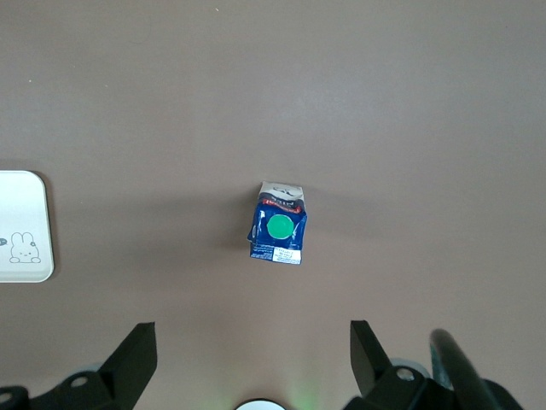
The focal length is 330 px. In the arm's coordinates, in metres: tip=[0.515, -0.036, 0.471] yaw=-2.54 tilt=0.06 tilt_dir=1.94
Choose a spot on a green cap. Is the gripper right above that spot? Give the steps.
Green cap: pixel (279, 225)
Going straight down, the gripper lands at: (267, 215)
Offset right in the image ~ 0.015 m
Offset up in the image ~ -0.013 m
Image right, in the arm's axes = (cos(yaw), sin(yaw)) = (cos(-2.54), sin(-2.54)) = (-0.824, -0.566)
Image up, in the arm's axes = (-sin(yaw), cos(yaw)) = (0.566, -0.824)
Move = offset right * image right + offset up * image up = 0.015 * (-0.824, -0.566) + (-0.013) * (0.566, -0.824) = (-0.020, 0.002) m
Goal = tip + move = (0.515, -0.036) + (-0.020, 0.002) = (0.495, -0.034) m
Length of the move = sqrt((-0.020)**2 + 0.002**2) = 0.02010 m
Lined up (within 0.02 m)? 0.02010 >= 0.02, so no
